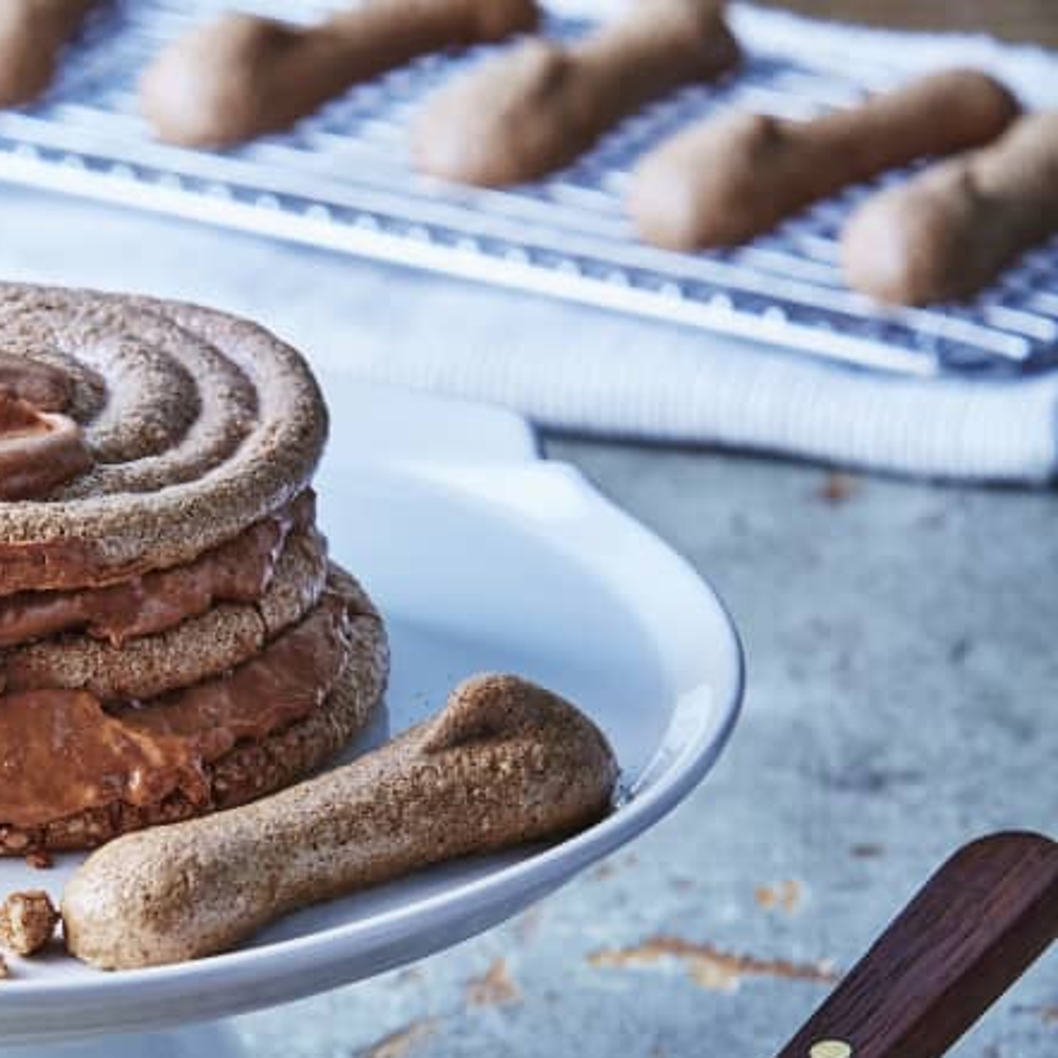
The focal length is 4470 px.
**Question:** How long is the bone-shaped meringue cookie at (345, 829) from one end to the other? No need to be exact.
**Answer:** about 94 millimetres

